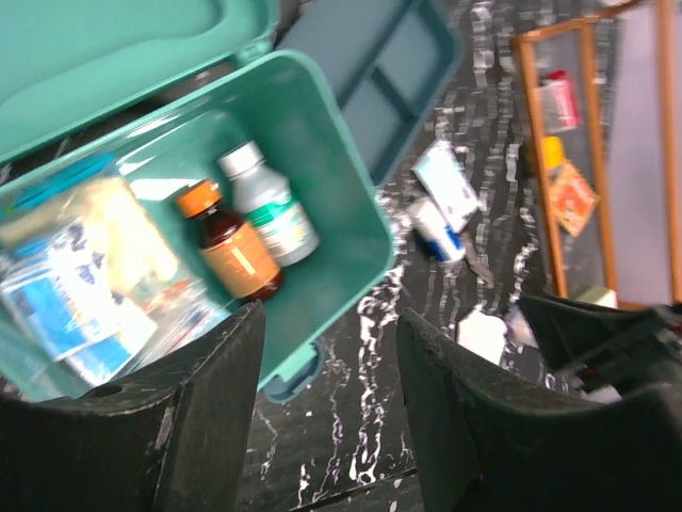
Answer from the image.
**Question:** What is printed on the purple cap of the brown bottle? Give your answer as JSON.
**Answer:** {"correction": "The brown bottle's cap is orange, not purple."}

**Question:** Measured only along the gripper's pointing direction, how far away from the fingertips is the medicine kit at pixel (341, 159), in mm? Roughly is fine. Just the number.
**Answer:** 156

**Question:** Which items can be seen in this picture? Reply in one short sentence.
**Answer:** There is a green box, two bottles, some plastic packets, a grey tray, a wooden-framed case and dark gripper fingers.

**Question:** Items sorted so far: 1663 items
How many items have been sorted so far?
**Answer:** 1663 items

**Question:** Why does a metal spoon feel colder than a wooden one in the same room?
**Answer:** Metal conducts heat away from your hand faster than wood does.

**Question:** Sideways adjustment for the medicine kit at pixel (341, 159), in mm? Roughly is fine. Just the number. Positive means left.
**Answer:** -6

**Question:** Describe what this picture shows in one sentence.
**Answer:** A dark two-fingered gripper hovers over an open green box of bottles and packets on a black marble-patterned surface, with other small items scattered nearby.

